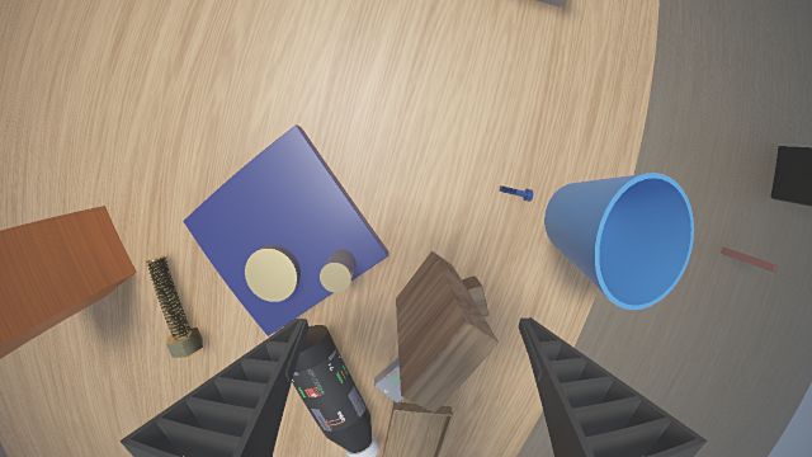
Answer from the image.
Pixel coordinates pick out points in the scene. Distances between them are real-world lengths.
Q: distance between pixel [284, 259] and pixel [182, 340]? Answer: 12.6 cm
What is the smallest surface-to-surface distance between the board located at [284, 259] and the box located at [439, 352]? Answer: 2.7 cm
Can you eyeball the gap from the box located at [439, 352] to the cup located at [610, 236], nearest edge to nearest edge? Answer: 6.9 cm
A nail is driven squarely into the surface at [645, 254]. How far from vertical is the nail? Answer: 82 degrees
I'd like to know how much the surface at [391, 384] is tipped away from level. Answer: 1 degree
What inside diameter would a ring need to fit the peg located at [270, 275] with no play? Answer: 4.0 cm
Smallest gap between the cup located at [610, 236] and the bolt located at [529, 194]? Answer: 1.7 cm
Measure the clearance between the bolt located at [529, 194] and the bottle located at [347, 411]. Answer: 16.7 cm
